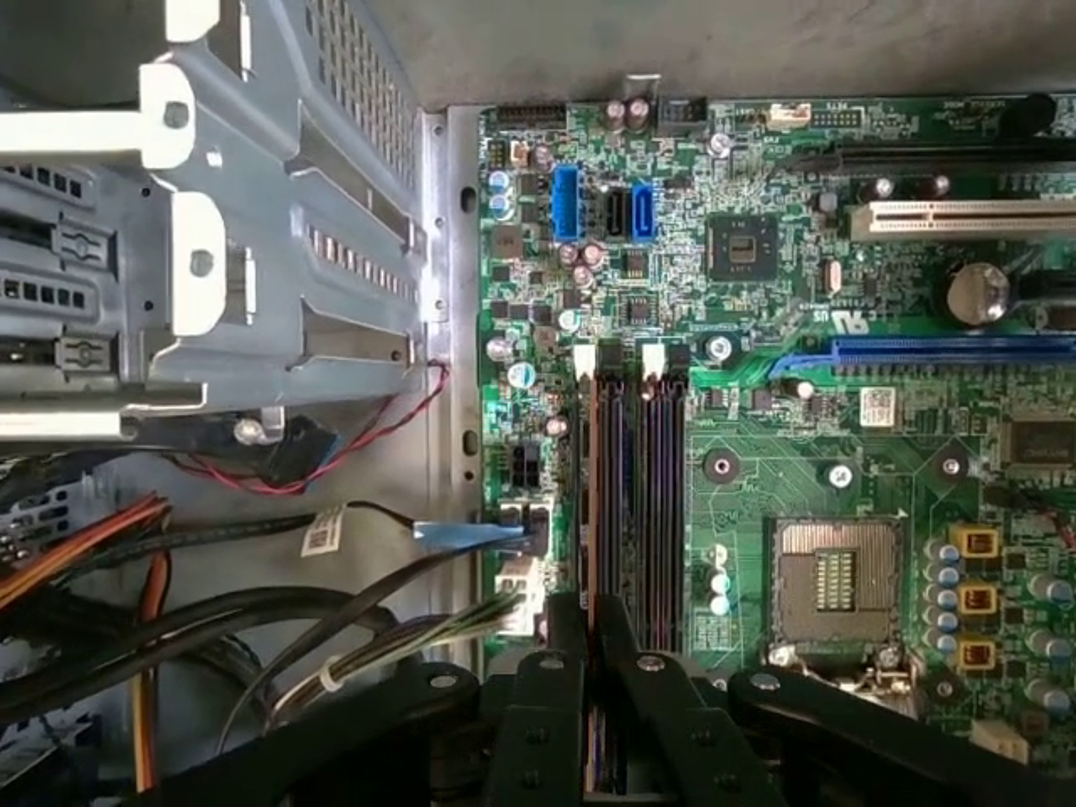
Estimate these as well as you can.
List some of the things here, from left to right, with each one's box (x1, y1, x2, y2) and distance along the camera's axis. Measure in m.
black cable: [0, 602, 326, 725], 0.151 m
black cable: [0, 587, 350, 711], 0.205 m
metal drive cage: [0, 0, 427, 439], 0.100 m
orange cable: [0, 494, 168, 609], 0.177 m
black cable: [3, 587, 261, 669], 0.195 m
black cable: [15, 612, 277, 713], 0.209 m
black cable: [61, 501, 415, 583], 0.222 m
orange cable: [131, 551, 171, 794], 0.184 m
red wire: [177, 365, 449, 496], 0.180 m
black cable: [217, 536, 530, 753], 0.188 m
green motherboard: [477, 96, 1076, 775], 0.218 m

